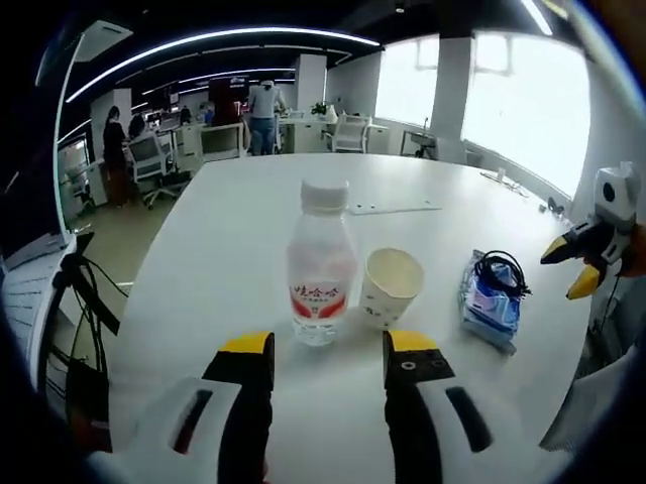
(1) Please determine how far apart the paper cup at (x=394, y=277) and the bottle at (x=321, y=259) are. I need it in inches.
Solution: 5.2
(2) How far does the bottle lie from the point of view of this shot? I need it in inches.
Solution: 5.6
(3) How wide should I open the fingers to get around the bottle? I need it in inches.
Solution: 1.9
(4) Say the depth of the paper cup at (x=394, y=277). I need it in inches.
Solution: 9.6
